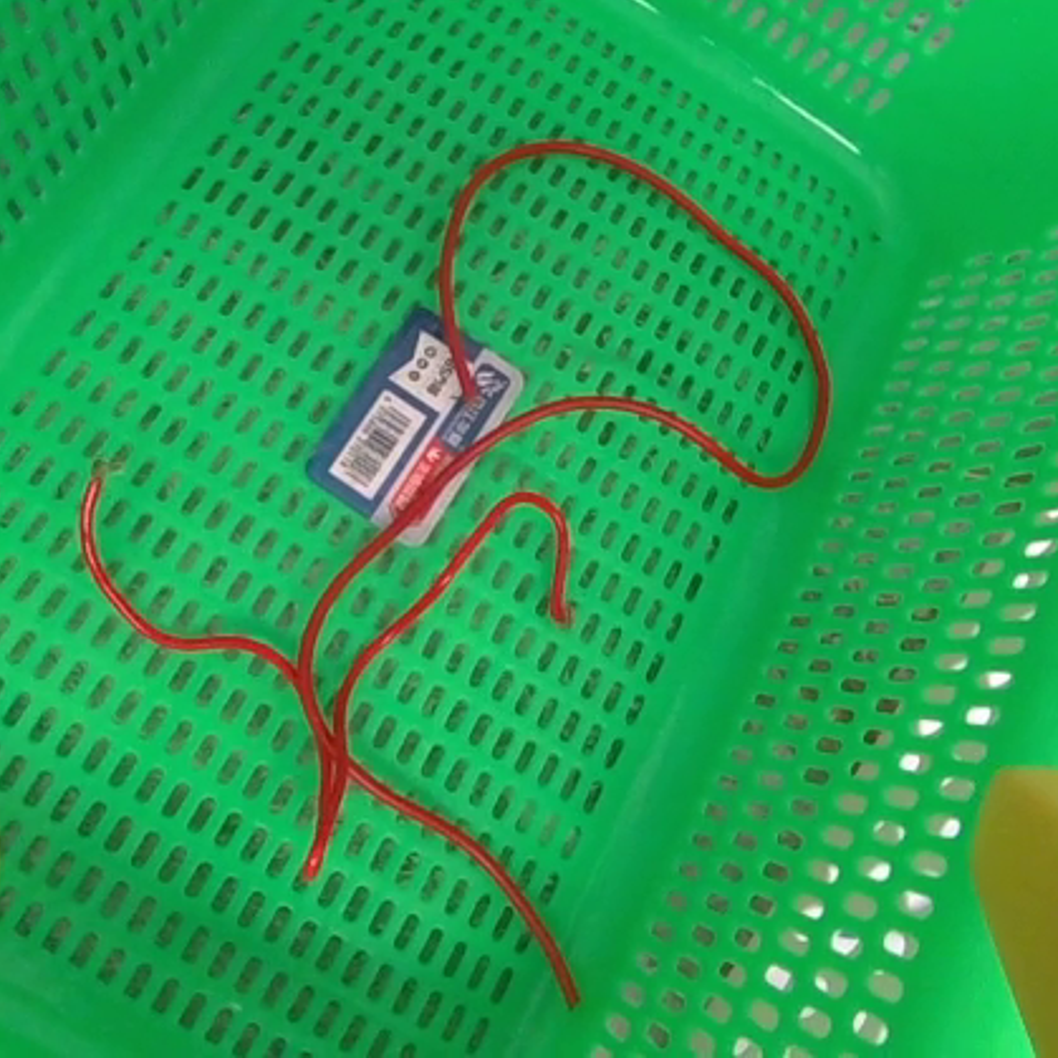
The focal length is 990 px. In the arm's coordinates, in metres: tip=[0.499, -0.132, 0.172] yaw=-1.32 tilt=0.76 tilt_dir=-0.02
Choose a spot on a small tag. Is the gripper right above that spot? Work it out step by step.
Small tag: pixel (407, 420)
Spot straight below the gripper: (331, 775)
Error right in the image ~ 0.016 m
Error up in the image ~ 0.085 m
Image right, in the arm's axes = (cos(yaw), sin(yaw)) = (cos(-1.32), sin(-1.32)) = (0.248, -0.969)
Image up, in the arm's axes = (-sin(yaw), cos(yaw)) = (0.969, 0.248)
Move = error right * image right + error up * image up = 0.016 * (0.248, -0.969) + 0.085 * (0.969, 0.248) = (0.086, 0.006) m
Target = tip + move = (0.499, -0.132) + (0.086, 0.006) = (0.585, -0.126) m
Length of the move = sqrt(0.086**2 + 0.006**2) = 0.086 m
Lined up (within 0.02 m)? 0.086 >= 0.02, so no
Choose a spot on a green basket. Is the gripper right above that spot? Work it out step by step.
Green basket: pixel (59, 155)
Spot straight below the gripper: (331, 775)
Error right in the image ~ -0.069 m
Error up in the image ~ 0.137 m
Image right, in the arm's axes = (cos(yaw), sin(yaw)) = (cos(-1.32), sin(-1.32)) = (0.248, -0.969)
Image up, in the arm's axes = (-sin(yaw), cos(yaw)) = (0.969, 0.248)
Move = error right * image right + error up * image up = -0.069 * (0.248, -0.969) + 0.137 * (0.969, 0.248) = (0.116, 0.101) m
Target = tip + move = (0.499, -0.132) + (0.116, 0.101) = (0.615, -0.031) m
Length of the move = sqrt(0.116**2 + 0.101**2) = 0.154 m
Lined up (within 0.02 m)? 0.154 >= 0.02, so no
